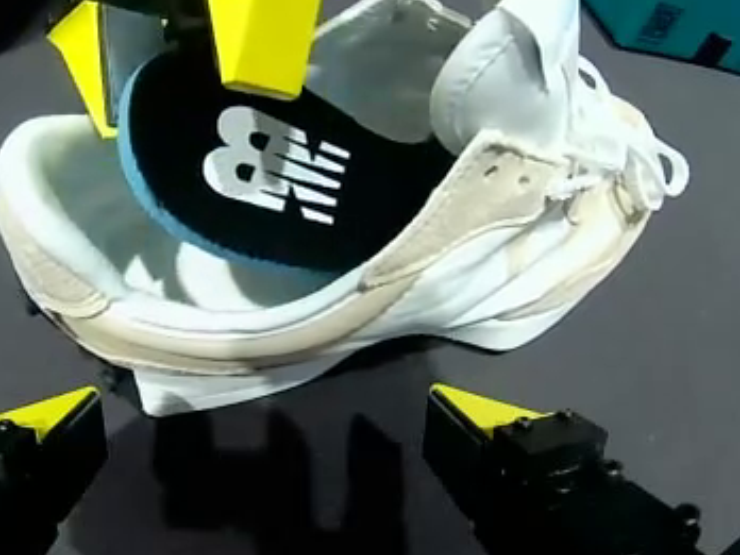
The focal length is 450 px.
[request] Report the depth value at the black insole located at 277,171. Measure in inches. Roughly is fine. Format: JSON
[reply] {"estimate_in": 4}
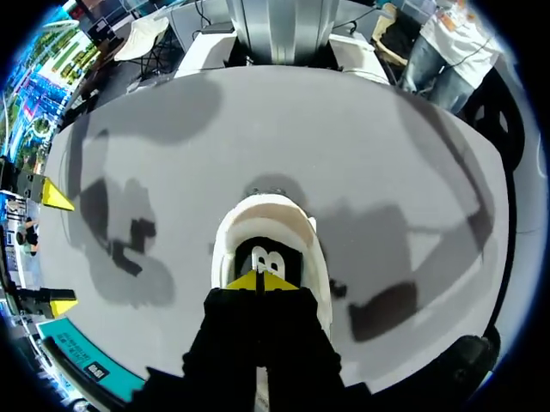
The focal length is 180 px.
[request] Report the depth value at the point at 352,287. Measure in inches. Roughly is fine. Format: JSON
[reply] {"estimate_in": 7}
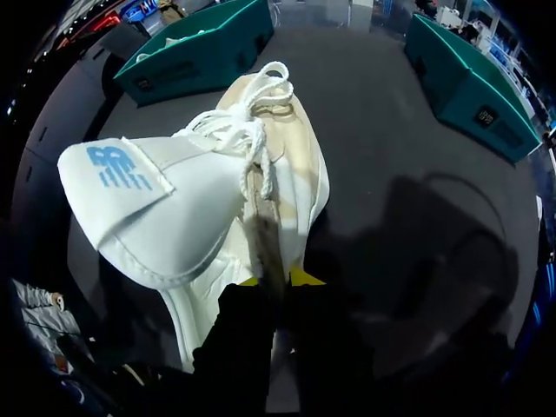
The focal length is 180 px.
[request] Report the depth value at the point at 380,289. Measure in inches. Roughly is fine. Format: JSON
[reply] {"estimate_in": 7}
